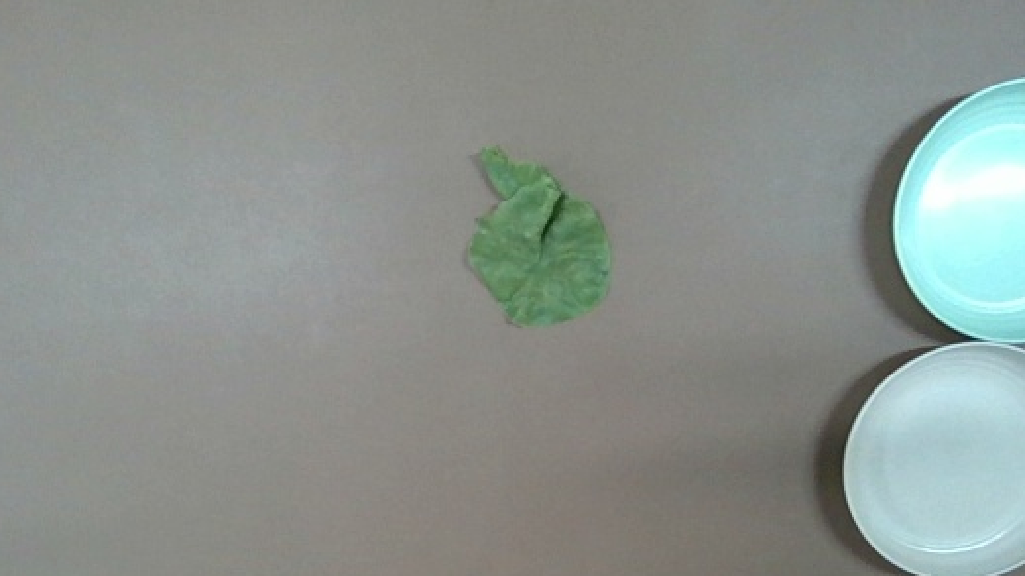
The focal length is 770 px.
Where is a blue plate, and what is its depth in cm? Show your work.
Pixel: (998, 189)
Edges: (995, 87), (995, 339)
Size in the image = 339 - 87 = 252 px
Actual size: about 19.0 cm
Depth = focal length * actual size / size in the image = 770 * 19.0 / 252 = 58.1 cm
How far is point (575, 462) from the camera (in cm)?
63.9
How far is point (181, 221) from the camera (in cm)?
61.6
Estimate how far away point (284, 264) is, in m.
0.620
